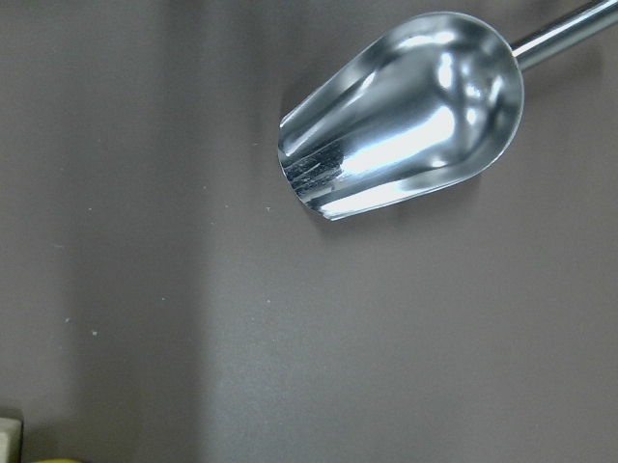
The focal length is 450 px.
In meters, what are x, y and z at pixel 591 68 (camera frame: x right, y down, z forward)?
(0.190, -0.109, 0.300)

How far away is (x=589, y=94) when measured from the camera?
0.991 ft

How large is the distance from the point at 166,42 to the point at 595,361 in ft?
1.21

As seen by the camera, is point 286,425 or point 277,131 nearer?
point 277,131

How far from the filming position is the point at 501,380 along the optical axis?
0.32 meters

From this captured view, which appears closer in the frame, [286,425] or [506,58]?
[506,58]

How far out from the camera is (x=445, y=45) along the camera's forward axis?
266mm

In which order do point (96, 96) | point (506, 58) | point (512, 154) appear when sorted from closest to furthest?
point (506, 58) < point (96, 96) < point (512, 154)

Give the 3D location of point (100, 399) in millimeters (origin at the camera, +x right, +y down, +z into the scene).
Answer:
(-143, 116, 305)

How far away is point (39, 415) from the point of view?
0.994ft

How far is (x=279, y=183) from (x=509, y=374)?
0.21 m

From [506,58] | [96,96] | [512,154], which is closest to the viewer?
[506,58]

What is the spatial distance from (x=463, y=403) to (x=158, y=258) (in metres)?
0.24

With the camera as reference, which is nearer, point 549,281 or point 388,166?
point 388,166

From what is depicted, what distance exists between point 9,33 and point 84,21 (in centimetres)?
4.7

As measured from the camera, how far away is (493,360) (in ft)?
1.04

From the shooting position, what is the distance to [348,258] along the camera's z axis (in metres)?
0.30

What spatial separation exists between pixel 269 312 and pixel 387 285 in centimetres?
8.3

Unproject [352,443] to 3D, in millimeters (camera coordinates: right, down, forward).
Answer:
(30, 152, 319)

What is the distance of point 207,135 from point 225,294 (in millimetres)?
106

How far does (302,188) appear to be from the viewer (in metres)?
0.29

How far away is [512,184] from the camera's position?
0.31 meters

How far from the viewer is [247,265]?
0.30 meters
